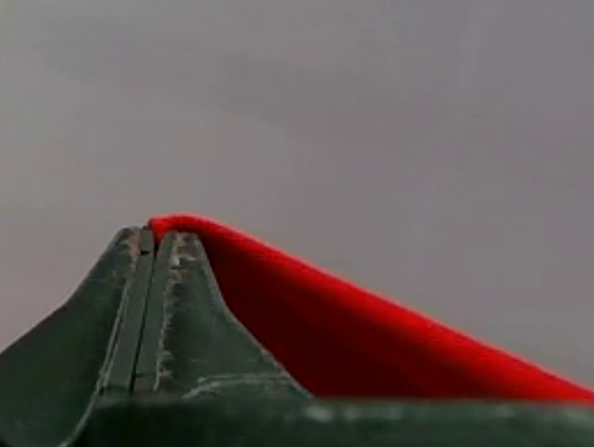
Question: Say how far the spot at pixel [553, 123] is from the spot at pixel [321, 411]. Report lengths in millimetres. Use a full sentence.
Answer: The real-world distance between the spot at pixel [553, 123] and the spot at pixel [321, 411] is approximately 697 mm.

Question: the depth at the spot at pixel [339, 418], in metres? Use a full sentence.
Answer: Looking through the camera, the spot at pixel [339, 418] is about 0.036 m away.

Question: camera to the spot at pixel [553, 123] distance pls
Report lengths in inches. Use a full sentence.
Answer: The range from the camera to the spot at pixel [553, 123] is 27.6 in.

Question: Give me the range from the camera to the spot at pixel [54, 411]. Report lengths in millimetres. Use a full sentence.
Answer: The estimated depth of the spot at pixel [54, 411] from the camera is 75 mm.

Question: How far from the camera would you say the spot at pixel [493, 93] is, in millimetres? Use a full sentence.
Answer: In this image, the depth of the spot at pixel [493, 93] is roughly 699 mm.

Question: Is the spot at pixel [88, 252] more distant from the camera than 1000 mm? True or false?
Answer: false

